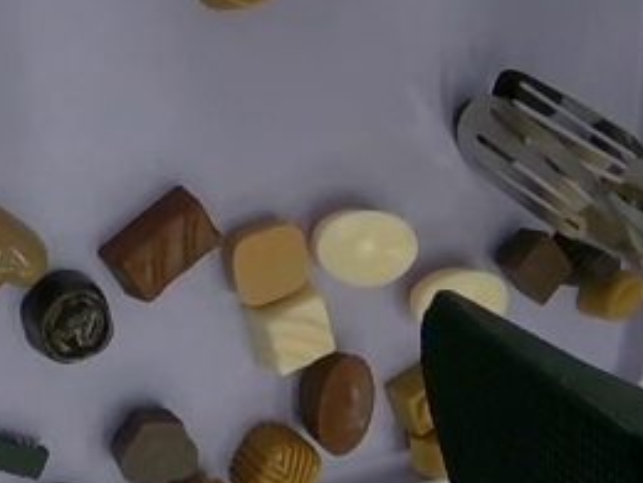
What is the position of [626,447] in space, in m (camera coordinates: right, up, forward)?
(0.027, -0.019, 0.096)

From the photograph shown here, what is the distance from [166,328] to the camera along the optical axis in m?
0.324

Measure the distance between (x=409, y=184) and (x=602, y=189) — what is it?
0.067 metres

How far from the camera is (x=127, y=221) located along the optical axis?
12.06 inches

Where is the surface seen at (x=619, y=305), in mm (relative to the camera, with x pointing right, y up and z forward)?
(119, -26, 423)

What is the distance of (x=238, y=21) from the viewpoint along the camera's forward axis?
31.0 centimetres

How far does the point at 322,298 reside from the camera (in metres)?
0.341

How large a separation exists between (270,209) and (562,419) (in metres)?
0.232

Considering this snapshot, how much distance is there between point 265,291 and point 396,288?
64mm

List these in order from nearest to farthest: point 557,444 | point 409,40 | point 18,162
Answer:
point 557,444, point 18,162, point 409,40

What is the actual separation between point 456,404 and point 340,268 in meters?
0.199

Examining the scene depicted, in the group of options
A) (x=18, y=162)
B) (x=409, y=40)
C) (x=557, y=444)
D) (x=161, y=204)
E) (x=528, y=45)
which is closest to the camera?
(x=557, y=444)

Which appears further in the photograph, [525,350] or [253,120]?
[253,120]

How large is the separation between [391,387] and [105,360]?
119 mm

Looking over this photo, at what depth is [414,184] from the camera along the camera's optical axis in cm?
36.6

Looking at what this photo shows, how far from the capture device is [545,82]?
0.387 metres

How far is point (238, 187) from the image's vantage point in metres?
0.326

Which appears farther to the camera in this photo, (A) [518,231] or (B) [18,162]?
(A) [518,231]

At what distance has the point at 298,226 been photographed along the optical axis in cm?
34.2

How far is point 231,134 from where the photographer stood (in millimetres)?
319

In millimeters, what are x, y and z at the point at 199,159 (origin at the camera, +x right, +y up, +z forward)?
(-40, 27, 315)

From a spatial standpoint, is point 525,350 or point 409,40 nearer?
point 525,350

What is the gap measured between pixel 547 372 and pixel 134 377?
22.7 cm
